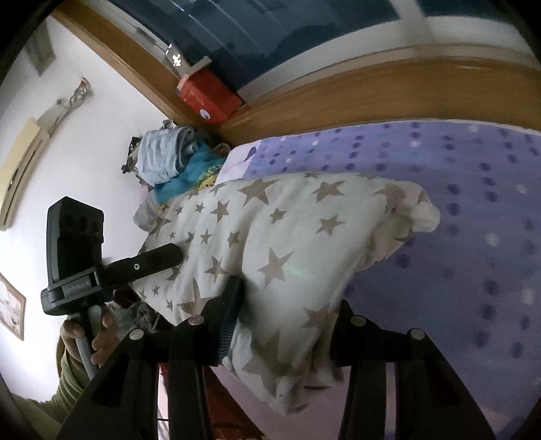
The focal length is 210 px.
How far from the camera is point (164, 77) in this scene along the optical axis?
0.511 m

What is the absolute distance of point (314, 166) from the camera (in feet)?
0.955

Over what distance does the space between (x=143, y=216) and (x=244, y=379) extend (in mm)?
818

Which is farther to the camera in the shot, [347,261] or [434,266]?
[434,266]

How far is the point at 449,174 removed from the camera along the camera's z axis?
15.0 centimetres

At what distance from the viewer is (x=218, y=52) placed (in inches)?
17.03

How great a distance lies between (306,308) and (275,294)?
0.061 ft

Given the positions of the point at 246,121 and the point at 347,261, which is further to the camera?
the point at 246,121

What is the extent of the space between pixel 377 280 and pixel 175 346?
0.163 m

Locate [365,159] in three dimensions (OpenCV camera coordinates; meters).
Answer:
(0.114, -0.085, 0.234)

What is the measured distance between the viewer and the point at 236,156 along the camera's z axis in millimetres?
491

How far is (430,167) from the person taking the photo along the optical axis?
6.64 inches

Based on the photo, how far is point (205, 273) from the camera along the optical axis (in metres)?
0.138

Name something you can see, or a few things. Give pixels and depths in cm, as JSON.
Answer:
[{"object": "red box", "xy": [210, 98], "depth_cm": 53.2}]

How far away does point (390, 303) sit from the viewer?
14.5cm

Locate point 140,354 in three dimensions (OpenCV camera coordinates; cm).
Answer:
(-4.9, 4.6, 5.3)

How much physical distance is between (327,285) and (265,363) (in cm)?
4.9
